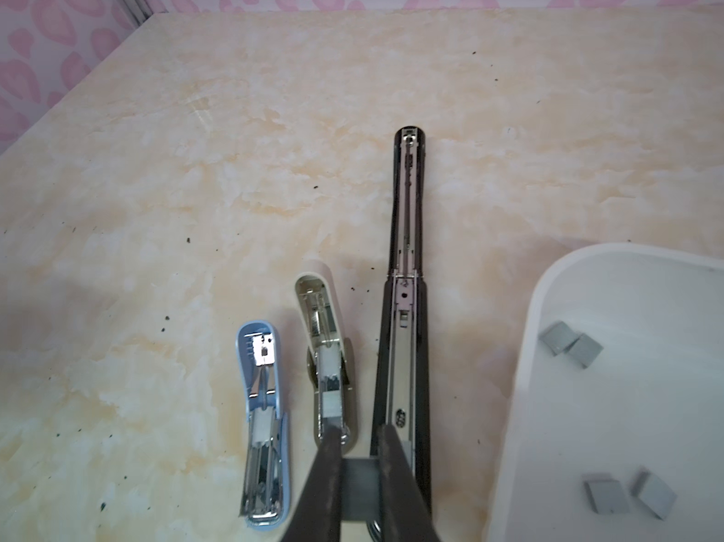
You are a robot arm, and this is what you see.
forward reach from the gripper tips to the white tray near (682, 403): 0.059 m
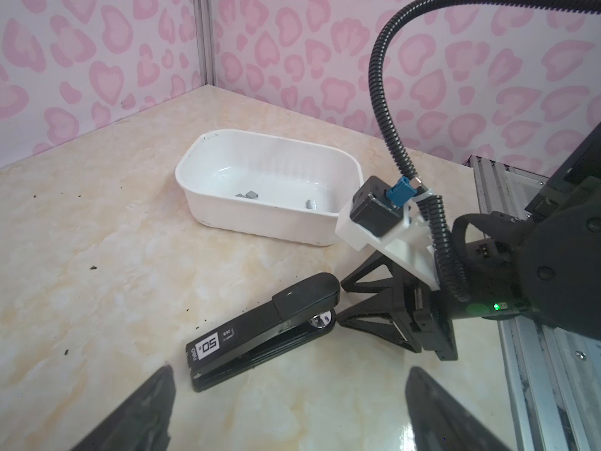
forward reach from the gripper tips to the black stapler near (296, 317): 0.110 m
